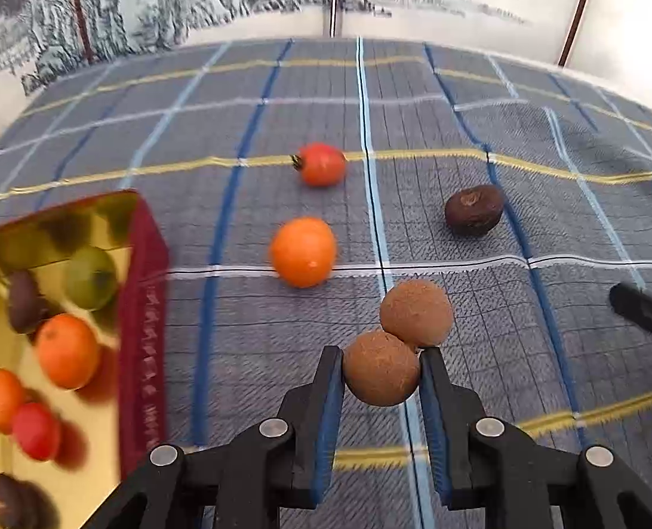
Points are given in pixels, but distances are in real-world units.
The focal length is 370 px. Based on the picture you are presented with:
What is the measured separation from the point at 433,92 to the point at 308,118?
14.6 cm

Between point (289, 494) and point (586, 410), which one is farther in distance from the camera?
point (586, 410)

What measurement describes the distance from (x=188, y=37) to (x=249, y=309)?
0.622 meters

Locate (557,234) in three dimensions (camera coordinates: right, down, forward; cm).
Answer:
(17.1, -2.3, 23.4)

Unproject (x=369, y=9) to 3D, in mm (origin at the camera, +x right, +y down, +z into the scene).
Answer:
(63, -472, 560)

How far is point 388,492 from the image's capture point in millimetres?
143

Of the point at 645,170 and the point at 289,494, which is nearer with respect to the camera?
the point at 289,494

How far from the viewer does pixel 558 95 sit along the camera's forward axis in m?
0.407

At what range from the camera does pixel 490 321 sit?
0.639ft

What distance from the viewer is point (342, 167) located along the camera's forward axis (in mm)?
258

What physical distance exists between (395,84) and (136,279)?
34.2cm

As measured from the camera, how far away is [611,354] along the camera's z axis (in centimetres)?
17.4

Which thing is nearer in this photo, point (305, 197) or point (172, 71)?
point (305, 197)

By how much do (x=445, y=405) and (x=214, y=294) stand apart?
0.161 metres

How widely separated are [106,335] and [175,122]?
0.236 m

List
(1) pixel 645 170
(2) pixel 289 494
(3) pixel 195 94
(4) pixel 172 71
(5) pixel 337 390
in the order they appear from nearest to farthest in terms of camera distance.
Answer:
(2) pixel 289 494, (5) pixel 337 390, (1) pixel 645 170, (3) pixel 195 94, (4) pixel 172 71

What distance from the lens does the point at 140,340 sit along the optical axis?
0.155 meters

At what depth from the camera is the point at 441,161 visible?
0.283m

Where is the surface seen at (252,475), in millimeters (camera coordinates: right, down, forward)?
(-16, 41, 63)

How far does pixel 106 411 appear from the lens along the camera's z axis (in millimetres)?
165

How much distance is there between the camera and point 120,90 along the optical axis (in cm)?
40.7

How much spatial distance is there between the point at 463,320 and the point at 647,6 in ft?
2.935

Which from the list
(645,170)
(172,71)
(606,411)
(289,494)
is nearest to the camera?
(289,494)
